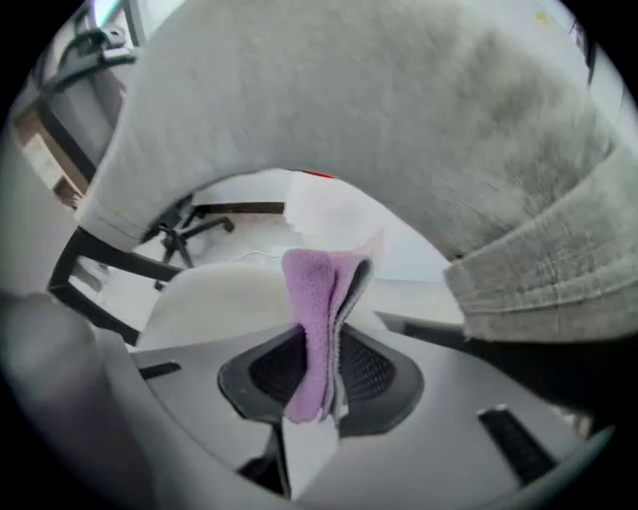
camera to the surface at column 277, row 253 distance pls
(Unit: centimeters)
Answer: 76.3 centimetres
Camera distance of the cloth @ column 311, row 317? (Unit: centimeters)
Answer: 9.3 centimetres
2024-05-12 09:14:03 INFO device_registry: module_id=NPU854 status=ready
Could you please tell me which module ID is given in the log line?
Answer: The module ID is NPU854.
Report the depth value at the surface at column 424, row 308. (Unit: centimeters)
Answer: 57.9 centimetres
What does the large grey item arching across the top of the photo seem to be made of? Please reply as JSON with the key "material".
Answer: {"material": "fabric"}
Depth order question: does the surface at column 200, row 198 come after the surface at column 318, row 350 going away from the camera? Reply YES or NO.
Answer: YES
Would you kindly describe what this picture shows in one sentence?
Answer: A fisheye view shows a gripper holding a folded purple and grey cloth, with a large grey garment-like piece of fabric arching above it and part of an office chair in the background.
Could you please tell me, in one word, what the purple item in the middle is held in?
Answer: Gripper
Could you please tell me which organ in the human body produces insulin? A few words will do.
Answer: The pancreas
